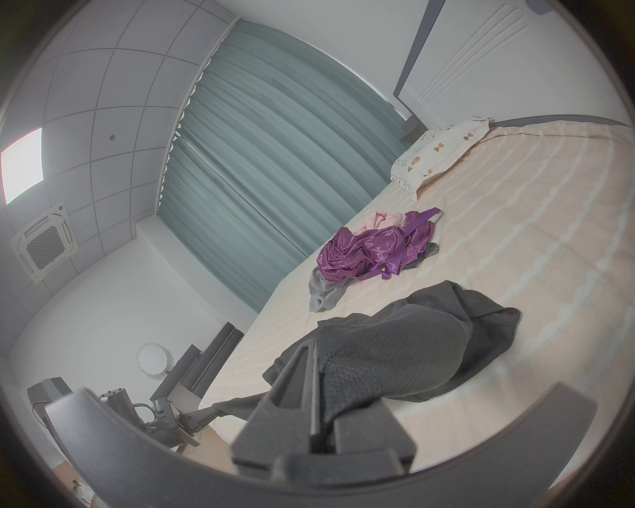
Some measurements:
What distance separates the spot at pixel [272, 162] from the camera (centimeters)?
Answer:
about 159.4 cm
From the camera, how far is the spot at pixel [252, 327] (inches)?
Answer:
about 48.3 in
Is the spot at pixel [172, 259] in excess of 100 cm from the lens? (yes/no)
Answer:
yes
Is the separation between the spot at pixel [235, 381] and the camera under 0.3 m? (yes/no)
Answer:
no
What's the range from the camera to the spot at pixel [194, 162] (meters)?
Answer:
about 1.779 m
